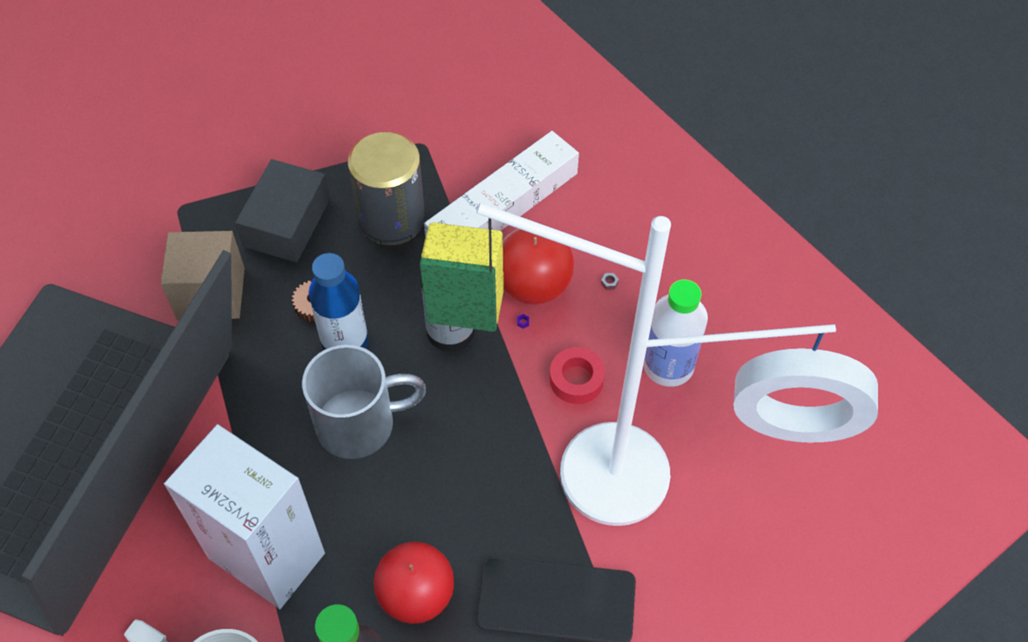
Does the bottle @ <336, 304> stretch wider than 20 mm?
Yes
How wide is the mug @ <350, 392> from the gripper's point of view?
104 mm
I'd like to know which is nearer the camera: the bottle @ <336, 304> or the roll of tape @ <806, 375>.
The roll of tape
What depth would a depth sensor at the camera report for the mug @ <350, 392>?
1238 mm
